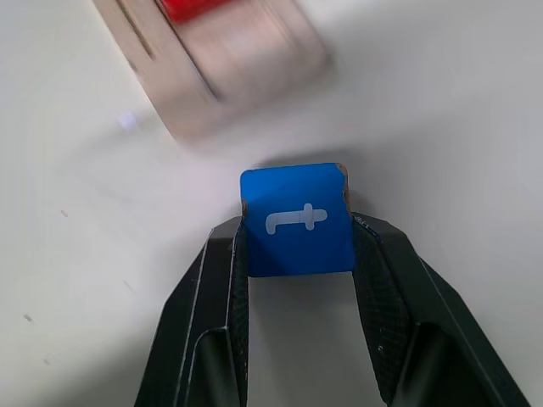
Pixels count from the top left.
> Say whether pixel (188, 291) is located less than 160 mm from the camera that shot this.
yes
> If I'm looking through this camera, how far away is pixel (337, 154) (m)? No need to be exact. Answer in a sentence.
In this image, the depth of pixel (337, 154) is roughly 0.12 m.
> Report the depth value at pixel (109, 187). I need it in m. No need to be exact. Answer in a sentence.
The distance between the lens and pixel (109, 187) is 0.12 m.
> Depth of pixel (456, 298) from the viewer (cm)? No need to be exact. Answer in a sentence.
Pixel (456, 298) sits 6 cm from the camera.
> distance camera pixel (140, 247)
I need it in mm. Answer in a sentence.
The distance between the lens and pixel (140, 247) is 112 mm.
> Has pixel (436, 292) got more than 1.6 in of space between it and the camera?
yes
